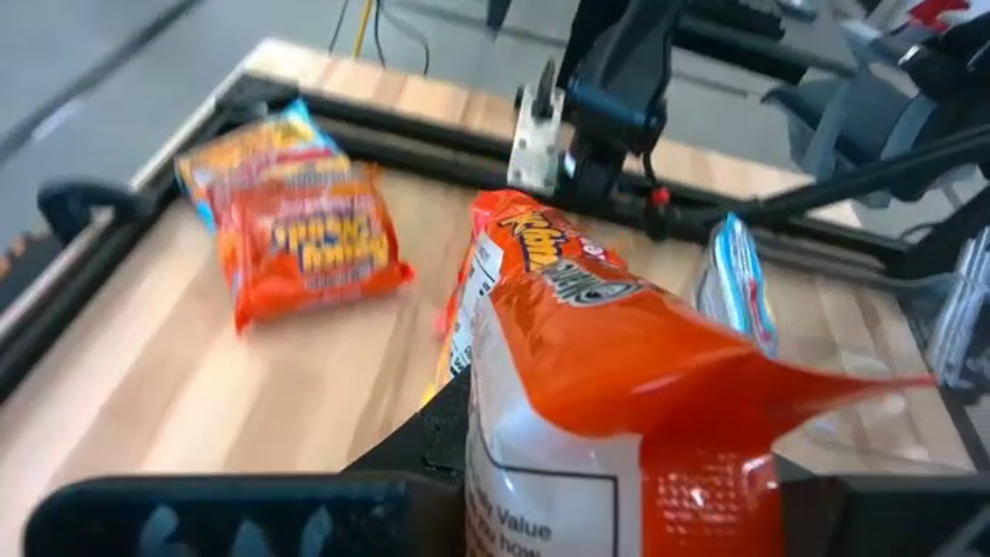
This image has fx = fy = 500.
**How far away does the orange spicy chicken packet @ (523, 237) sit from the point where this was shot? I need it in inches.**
4.6 inches.

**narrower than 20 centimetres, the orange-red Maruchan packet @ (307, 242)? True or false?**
True.

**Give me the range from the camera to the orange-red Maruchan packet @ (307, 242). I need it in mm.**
382 millimetres.

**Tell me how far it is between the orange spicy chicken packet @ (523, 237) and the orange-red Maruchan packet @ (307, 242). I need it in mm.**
307 millimetres.

